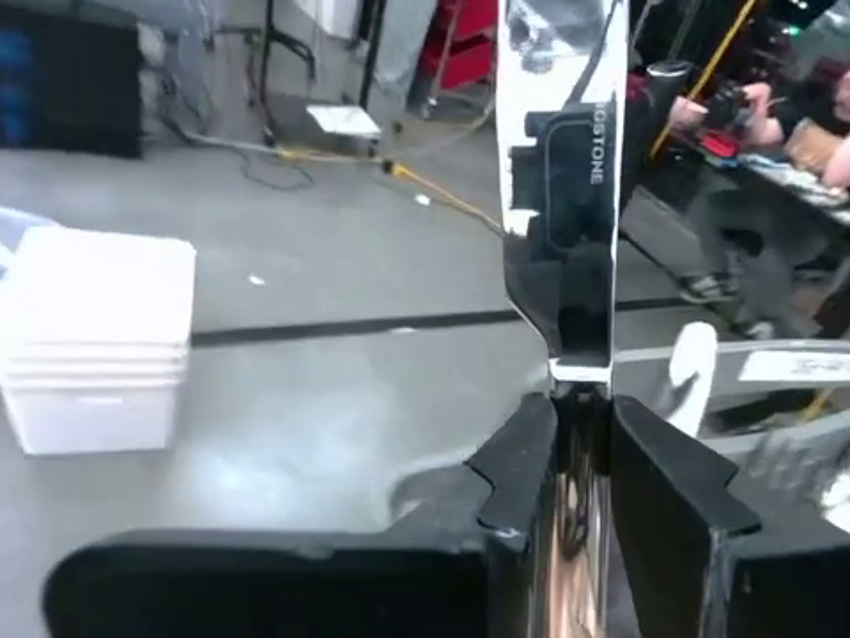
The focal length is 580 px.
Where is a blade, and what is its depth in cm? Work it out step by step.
Position in the image: (549, 149)
Endpoints: (501, 192), (618, 195)
Apparent size = sqrt((618 - 501)^2 + (195 - 192)^2) = 117 px
Actual size: about 1.9 cm
Depth = focal length * actual size / apparent size = 580 * 1.9 / 117 = 9.4 cm
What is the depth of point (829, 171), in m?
2.08
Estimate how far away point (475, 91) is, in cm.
400.1
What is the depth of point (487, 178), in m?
3.30
